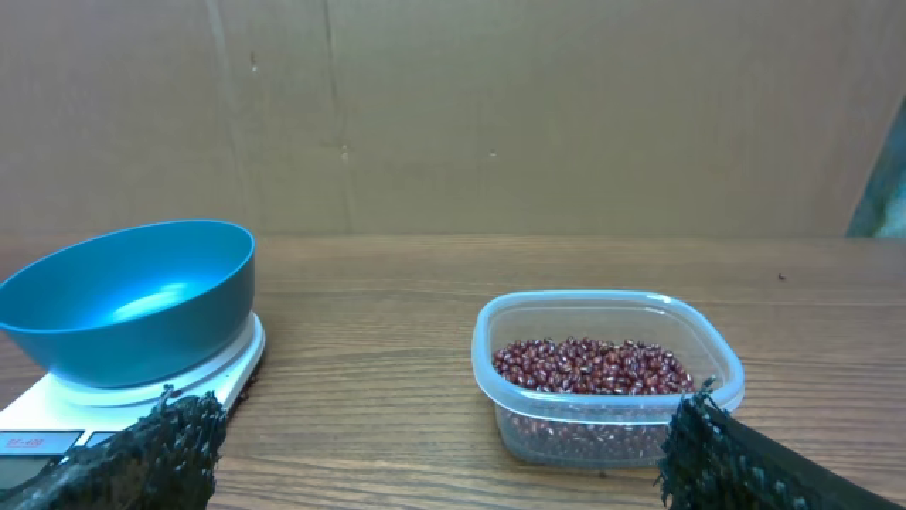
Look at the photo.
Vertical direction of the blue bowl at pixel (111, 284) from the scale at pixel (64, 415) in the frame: up
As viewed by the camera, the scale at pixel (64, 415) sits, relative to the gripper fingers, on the left.
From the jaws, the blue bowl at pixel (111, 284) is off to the left as seen in the photo.
